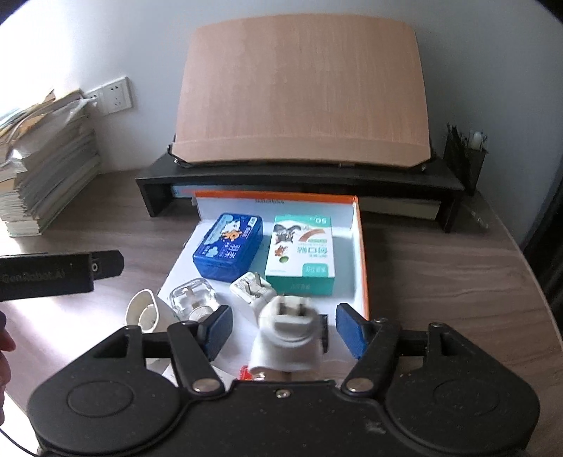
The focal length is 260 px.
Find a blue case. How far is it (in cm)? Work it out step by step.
Pixel: (227, 249)
Edges: (205, 235), (254, 257)
Apparent size = √((254 - 205)² + (257 - 235)²) = 54 px
Real size ≈ 6.4 cm
Depth = focal length × real size / apparent size = 260 × 6.4 / 54 = 30.8 cm
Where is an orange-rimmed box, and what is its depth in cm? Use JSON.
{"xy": [350, 284], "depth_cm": 27.8}
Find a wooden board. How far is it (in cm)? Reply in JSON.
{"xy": [331, 88], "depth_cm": 32.5}
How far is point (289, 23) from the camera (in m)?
0.31
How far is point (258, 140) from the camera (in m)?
0.34
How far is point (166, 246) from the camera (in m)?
0.35
